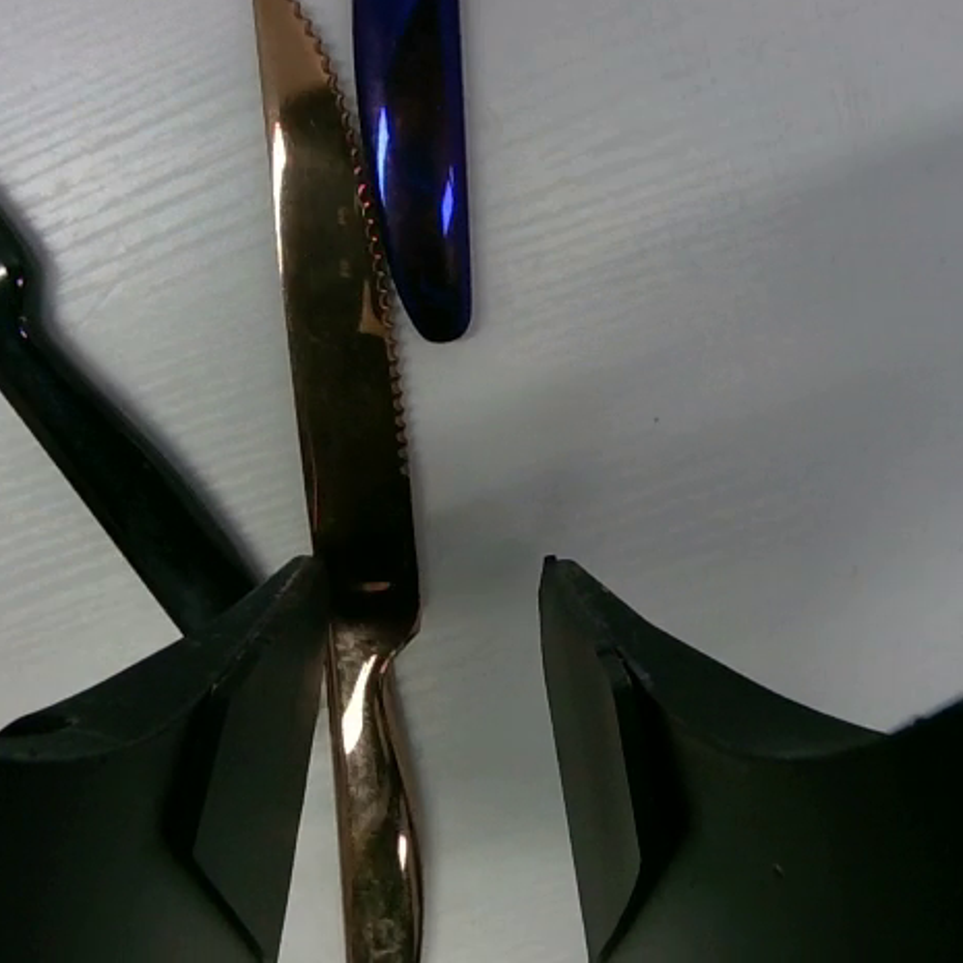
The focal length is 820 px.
Shifting my gaze from the copper knife at (334, 342) to the adjacent black knife at (23, 363) in this shot, do my eyes move right or left? Return JSON.
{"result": "left"}
If a plan requires the adjacent black knife at (23, 363) to be right of the gripper in the camera view, is that requirement met? Return JSON.
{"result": "no"}
